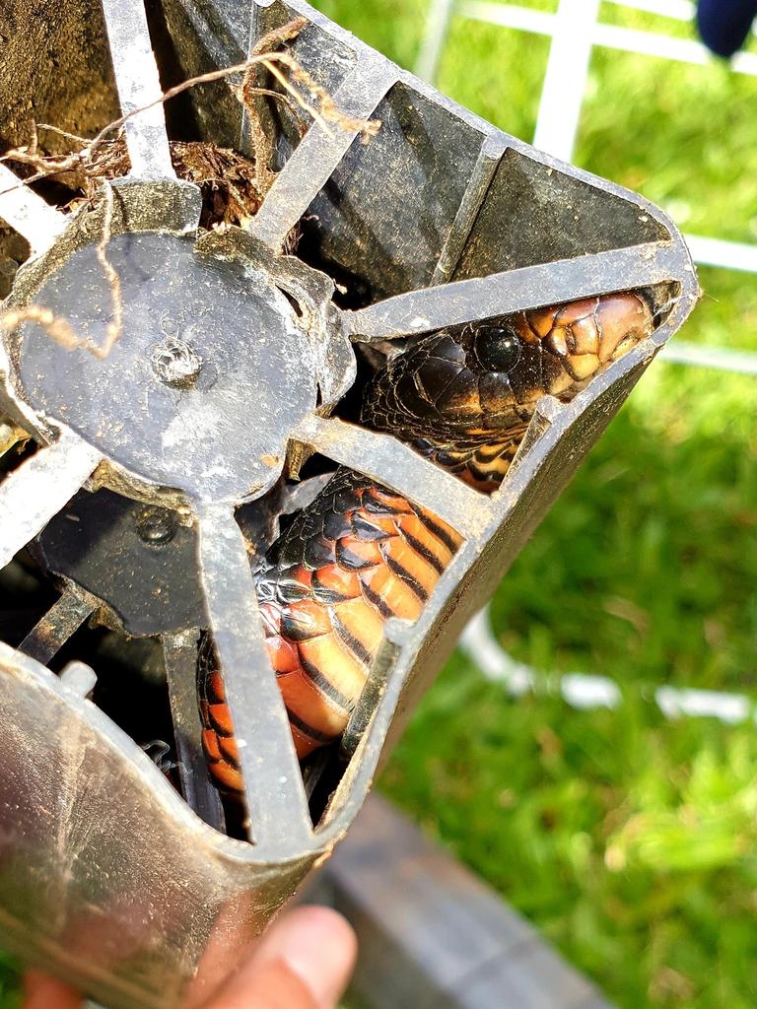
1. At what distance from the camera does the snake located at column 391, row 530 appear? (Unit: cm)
20.0
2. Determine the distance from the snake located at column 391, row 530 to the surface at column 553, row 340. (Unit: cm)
3.0
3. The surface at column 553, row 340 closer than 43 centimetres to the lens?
Yes.
